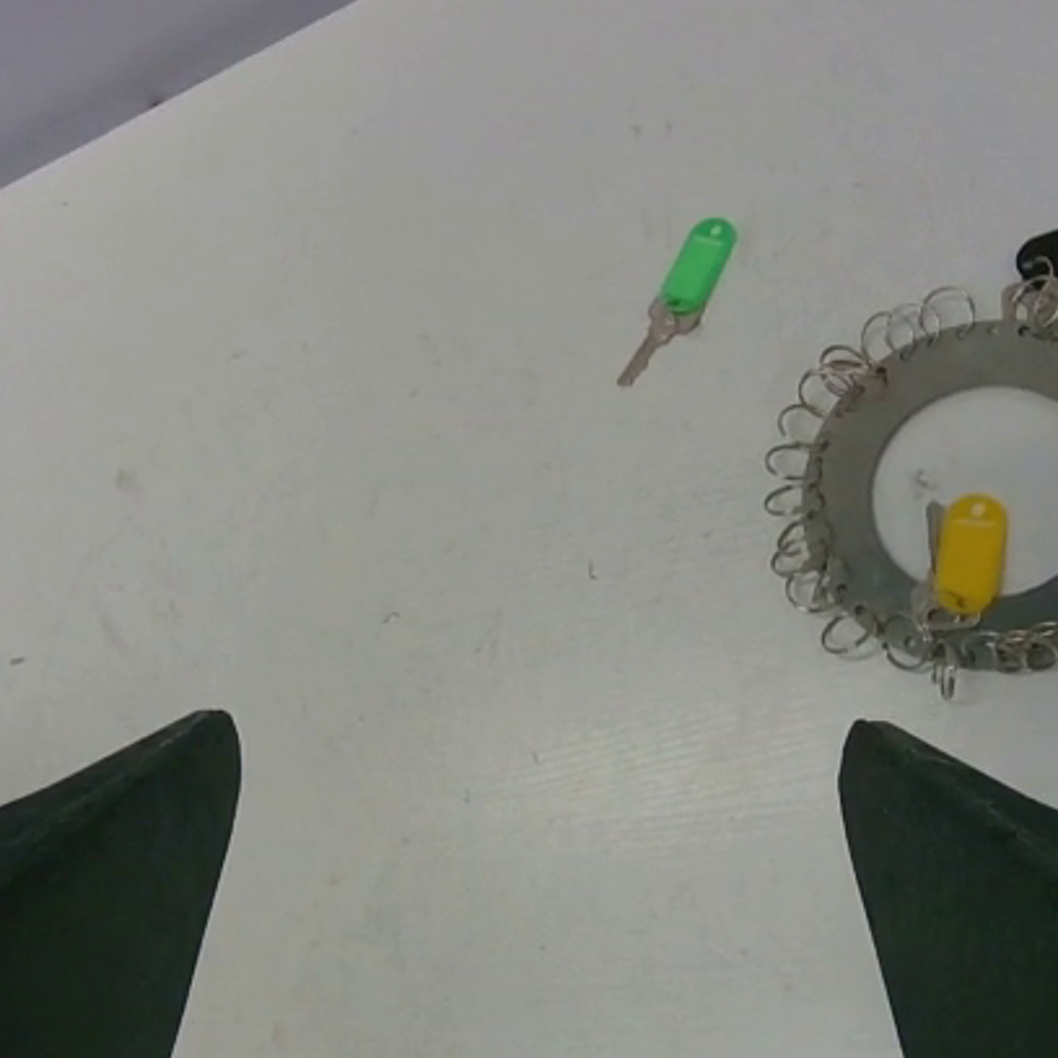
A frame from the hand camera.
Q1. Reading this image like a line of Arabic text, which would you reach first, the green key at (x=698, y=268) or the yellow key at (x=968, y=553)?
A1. the yellow key

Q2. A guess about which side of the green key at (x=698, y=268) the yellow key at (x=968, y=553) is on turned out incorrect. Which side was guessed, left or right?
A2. left

